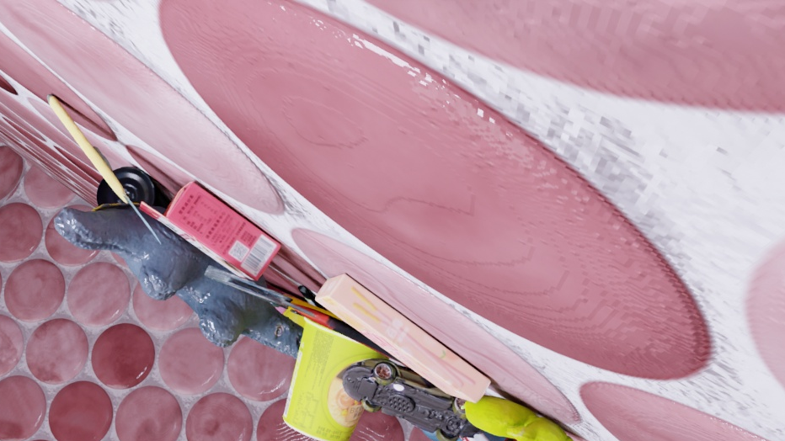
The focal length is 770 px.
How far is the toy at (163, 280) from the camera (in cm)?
86.3
